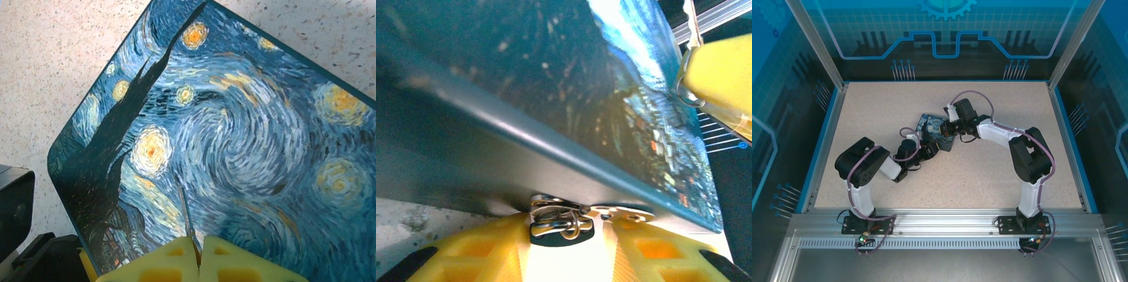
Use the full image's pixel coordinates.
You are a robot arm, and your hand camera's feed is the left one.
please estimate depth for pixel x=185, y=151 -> 11.8 cm
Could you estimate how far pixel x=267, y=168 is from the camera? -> 9.8 cm
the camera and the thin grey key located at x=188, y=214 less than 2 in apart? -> No
